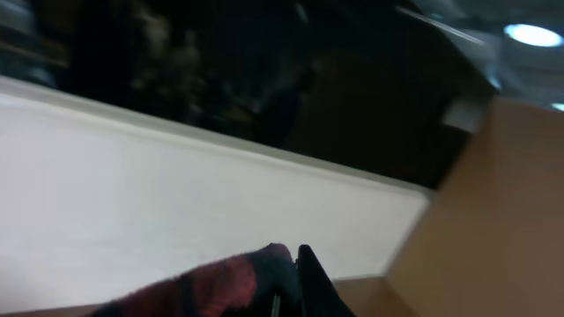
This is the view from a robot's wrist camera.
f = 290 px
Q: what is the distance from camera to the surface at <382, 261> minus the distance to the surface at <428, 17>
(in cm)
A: ~34.6 centimeters
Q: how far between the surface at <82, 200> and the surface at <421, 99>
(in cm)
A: ~90.2 centimeters
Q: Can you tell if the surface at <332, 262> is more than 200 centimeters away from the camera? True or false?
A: false
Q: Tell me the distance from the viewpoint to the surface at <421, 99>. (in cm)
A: ~88.6 centimeters
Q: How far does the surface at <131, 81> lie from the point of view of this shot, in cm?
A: ~47.7 centimeters
